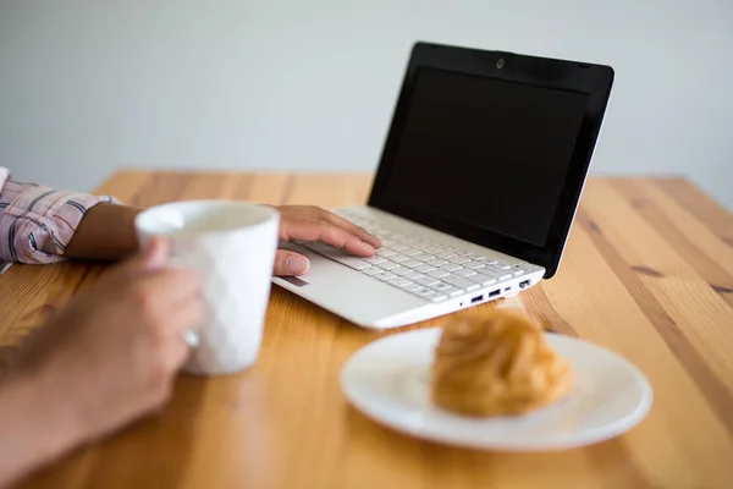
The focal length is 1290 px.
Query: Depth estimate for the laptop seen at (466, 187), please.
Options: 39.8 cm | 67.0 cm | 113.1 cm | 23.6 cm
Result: 113.1 cm
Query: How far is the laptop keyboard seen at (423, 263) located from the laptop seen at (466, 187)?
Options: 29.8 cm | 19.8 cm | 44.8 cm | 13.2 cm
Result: 13.2 cm
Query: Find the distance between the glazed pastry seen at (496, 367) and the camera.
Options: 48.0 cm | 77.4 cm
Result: 77.4 cm
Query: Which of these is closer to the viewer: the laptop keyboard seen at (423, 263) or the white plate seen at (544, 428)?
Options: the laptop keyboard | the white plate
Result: the white plate
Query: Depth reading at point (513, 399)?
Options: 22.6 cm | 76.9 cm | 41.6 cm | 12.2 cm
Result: 76.9 cm
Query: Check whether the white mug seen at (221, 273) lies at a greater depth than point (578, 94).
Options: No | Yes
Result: No
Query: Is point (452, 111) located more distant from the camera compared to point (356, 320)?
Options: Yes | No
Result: Yes
